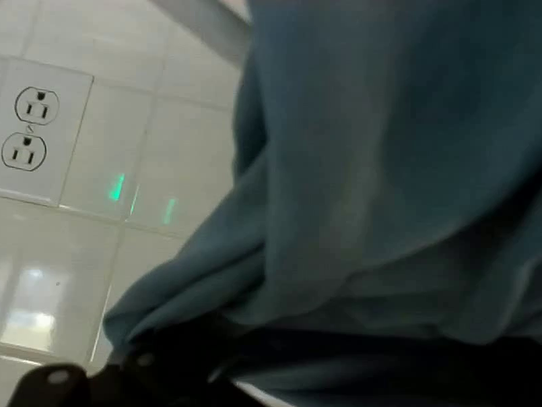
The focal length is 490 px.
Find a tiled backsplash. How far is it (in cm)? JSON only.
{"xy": [9, 270], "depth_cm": 37.6}
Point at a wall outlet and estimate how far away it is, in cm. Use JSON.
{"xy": [25, 153], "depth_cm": 38.7}
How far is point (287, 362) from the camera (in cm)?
12.3
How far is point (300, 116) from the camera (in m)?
0.08
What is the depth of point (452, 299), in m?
0.10
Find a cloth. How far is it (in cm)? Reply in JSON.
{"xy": [437, 214], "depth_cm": 8.8}
